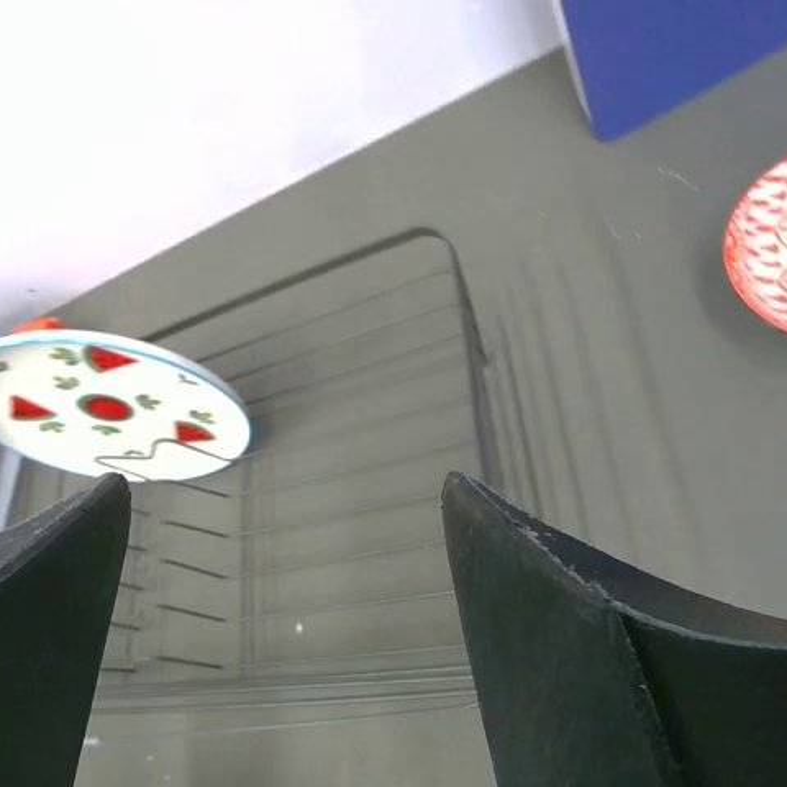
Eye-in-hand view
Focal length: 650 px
### What's the along-axis gap between the gripper tips and the white plate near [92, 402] in cm? No need to be exact.
21 cm

### What's the along-axis gap between the gripper tips and the blue binder near [646, 56] in cm? No need to be exact.
33 cm

### What's the along-axis gap between the gripper tips and the dish rack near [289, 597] in cm? No need to be exact.
10 cm

### Could you tell me how far to the left or right the blue binder near [646, 56] is from the fingers in cm? No need to be exact.
Right by 22 cm

